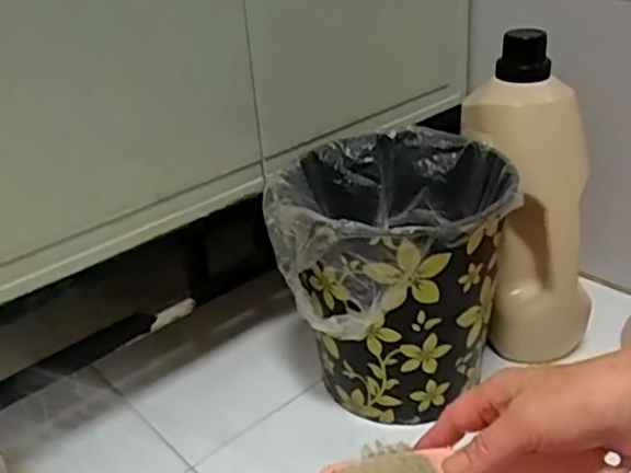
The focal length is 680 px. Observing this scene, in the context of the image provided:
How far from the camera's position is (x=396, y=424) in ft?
2.453

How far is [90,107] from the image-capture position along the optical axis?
2.027 feet

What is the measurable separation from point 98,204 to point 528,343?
1.729 feet

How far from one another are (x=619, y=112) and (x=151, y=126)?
2.046 feet

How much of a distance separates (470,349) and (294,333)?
24.8 centimetres

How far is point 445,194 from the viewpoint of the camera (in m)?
0.767

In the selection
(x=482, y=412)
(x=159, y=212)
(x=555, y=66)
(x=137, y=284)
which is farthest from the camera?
(x=555, y=66)

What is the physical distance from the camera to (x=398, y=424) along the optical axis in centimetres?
74.7

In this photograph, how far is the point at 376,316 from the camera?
0.655m

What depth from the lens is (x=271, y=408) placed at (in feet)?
2.573

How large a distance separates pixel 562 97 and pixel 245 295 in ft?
1.669

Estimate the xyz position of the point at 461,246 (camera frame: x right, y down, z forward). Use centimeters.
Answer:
(13.3, 0.9, 61.3)

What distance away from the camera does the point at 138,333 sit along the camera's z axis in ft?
2.413

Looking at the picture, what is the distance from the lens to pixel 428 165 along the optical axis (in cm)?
76.7

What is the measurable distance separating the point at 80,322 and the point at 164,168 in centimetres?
23.3

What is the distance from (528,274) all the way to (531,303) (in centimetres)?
4.2

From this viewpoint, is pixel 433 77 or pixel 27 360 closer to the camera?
pixel 27 360

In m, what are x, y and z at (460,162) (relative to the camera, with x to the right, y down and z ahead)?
(0.160, -0.082, 0.746)

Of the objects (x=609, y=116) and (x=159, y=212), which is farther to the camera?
(x=609, y=116)

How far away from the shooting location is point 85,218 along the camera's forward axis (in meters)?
0.637

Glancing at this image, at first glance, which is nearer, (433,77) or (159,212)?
(159,212)

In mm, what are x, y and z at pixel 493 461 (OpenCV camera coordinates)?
(91, 115, 345)

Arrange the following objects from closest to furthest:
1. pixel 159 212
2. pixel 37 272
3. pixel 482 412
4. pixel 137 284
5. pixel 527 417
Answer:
pixel 527 417 → pixel 482 412 → pixel 37 272 → pixel 159 212 → pixel 137 284
